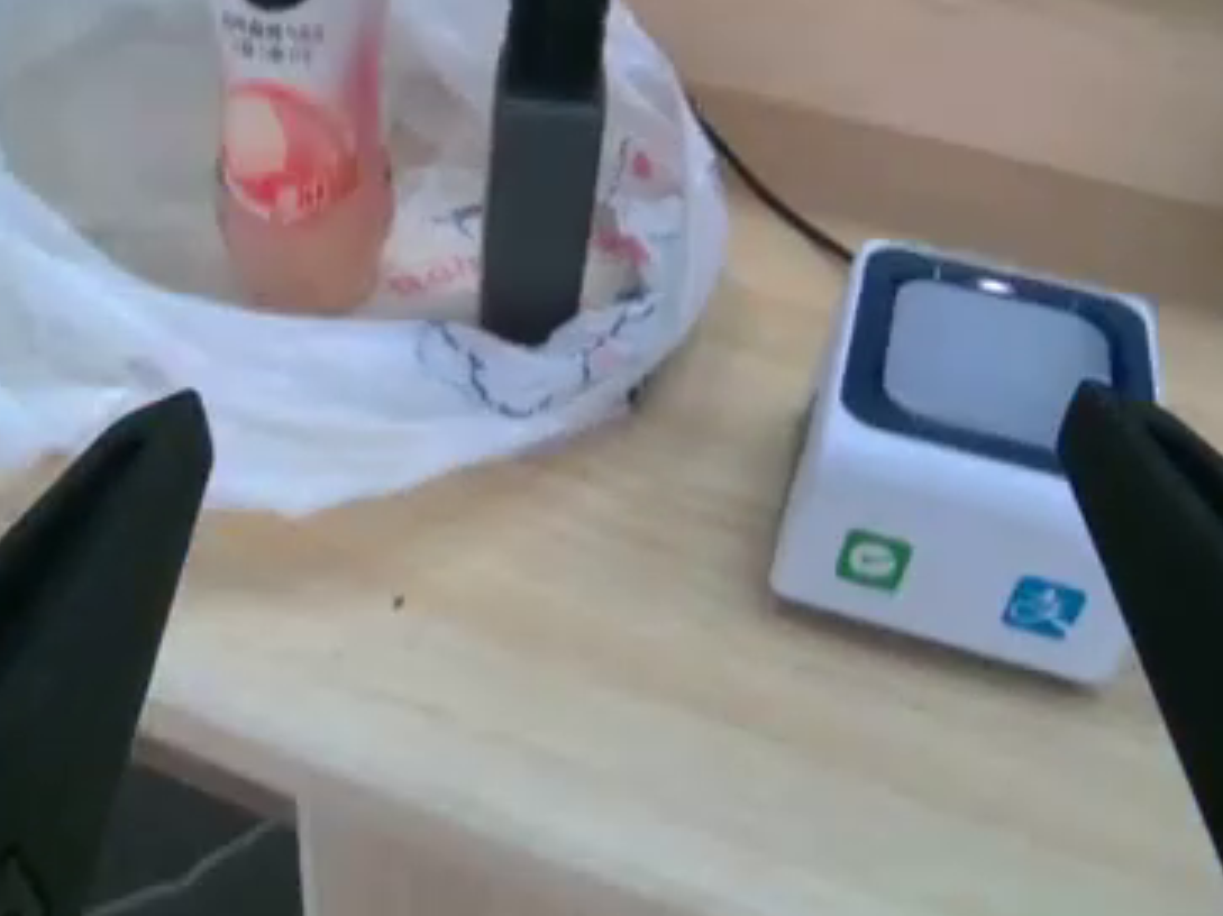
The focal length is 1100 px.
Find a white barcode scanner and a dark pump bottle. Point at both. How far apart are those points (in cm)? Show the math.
White barcode scanner: pixel (968, 469), depth ≈ 28.6 cm
Dark pump bottle: pixel (540, 149), depth ≈ 33.7 cm
Gap in the image plane ≈ 14.9 cm
Depth gap = 33.7 - 28.6 = 5.1 cm
Distance = √(gap in the image plane² + depth gap²) = √(14.9² + 5.1²) = 15.7 cm
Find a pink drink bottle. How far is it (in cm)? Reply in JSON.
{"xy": [291, 48], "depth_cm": 34.4}
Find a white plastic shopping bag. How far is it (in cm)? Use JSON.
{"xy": [65, 264], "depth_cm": 32.4}
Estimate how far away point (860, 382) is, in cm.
30.5
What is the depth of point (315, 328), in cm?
34.8
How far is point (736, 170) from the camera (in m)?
0.54
